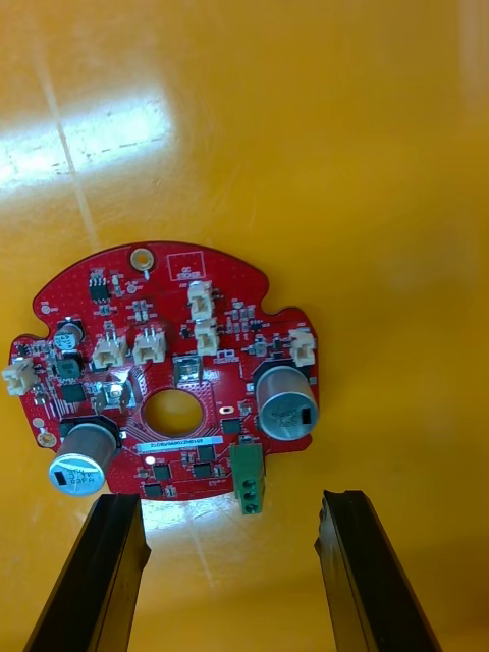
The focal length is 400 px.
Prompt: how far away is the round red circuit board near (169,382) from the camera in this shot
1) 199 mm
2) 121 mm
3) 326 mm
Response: 2)

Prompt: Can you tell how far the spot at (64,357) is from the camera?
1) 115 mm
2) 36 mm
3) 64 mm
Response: 1)

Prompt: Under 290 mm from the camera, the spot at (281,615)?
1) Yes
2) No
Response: 1)

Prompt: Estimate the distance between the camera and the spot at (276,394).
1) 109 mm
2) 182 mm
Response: 1)

